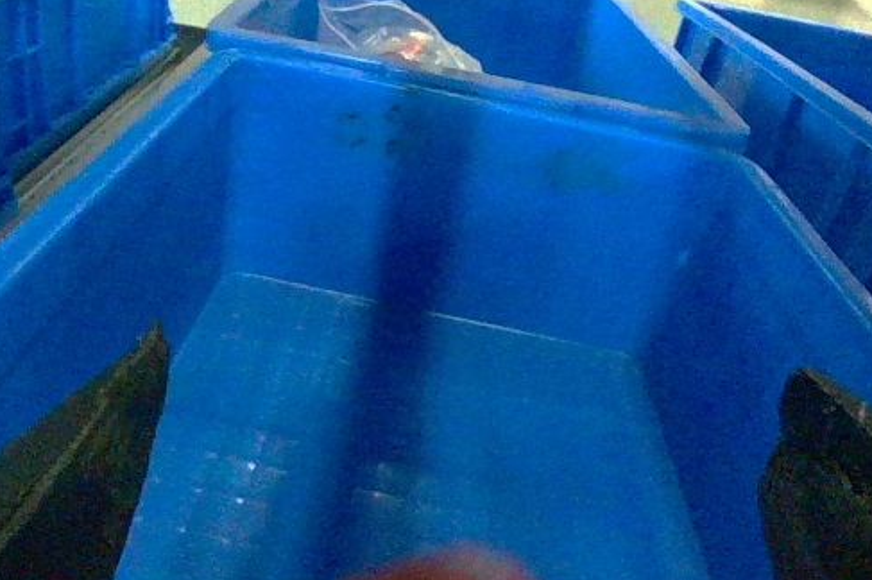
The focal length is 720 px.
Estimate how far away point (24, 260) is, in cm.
22.5
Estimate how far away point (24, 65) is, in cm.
56.2
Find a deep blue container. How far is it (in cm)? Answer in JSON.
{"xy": [461, 312], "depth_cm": 48.8}
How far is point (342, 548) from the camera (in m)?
0.34
